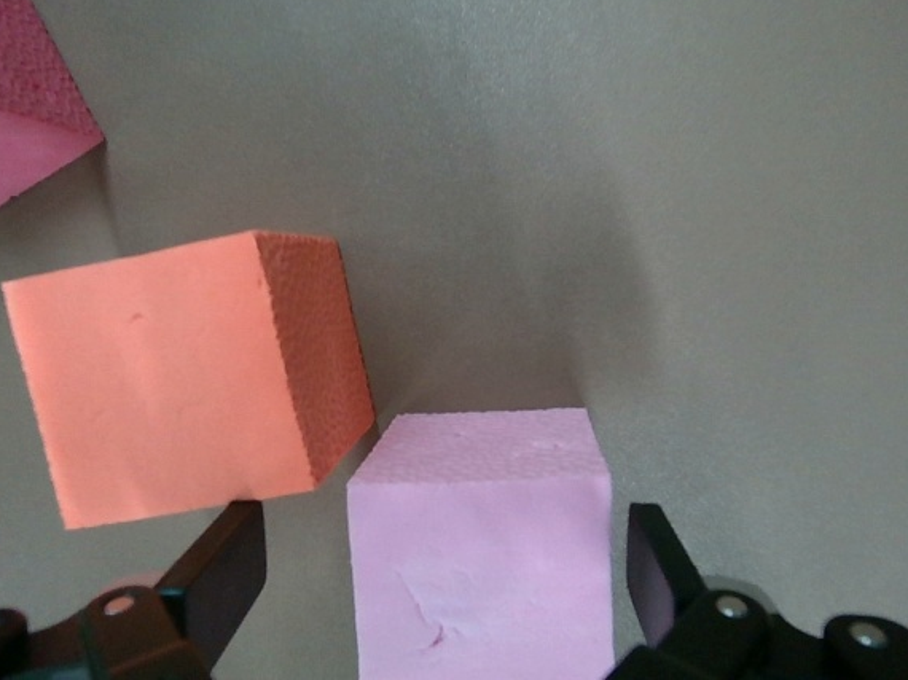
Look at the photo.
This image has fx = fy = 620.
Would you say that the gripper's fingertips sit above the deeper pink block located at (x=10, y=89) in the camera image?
no

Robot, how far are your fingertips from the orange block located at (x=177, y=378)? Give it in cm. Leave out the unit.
7.9

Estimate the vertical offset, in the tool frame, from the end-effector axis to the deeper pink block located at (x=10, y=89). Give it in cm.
11.9 up

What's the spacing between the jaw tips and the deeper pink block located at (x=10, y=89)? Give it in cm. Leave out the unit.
16.7

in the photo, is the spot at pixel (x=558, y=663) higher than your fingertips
no

